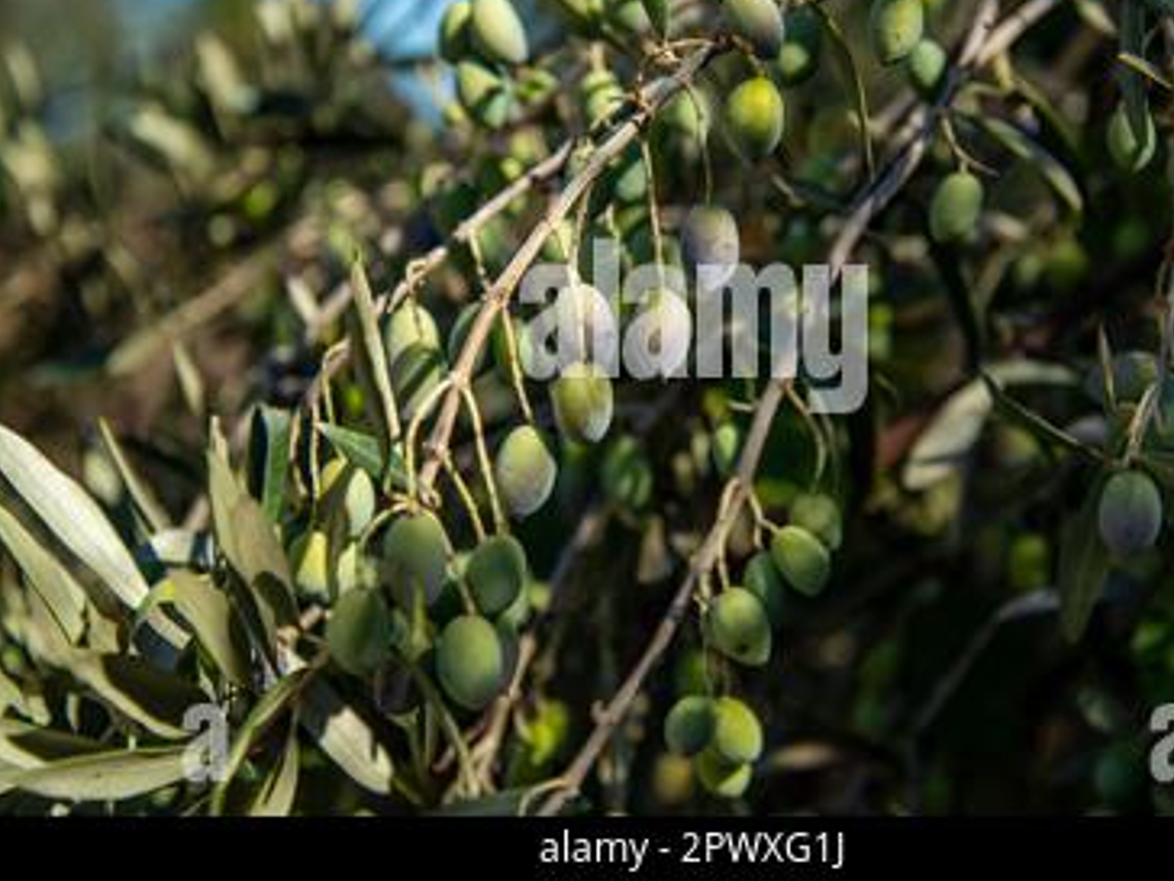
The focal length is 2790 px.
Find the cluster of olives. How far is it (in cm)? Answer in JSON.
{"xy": [753, 640], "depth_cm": 67.2}
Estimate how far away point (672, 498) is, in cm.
82.9
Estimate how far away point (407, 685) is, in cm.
69.1
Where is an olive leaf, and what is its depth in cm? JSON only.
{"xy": [249, 543], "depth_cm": 64.1}
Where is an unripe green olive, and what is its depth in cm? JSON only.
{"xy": [472, 663], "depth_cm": 63.0}
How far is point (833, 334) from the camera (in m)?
0.765
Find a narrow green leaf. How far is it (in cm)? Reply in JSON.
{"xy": [372, 359], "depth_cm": 61.8}
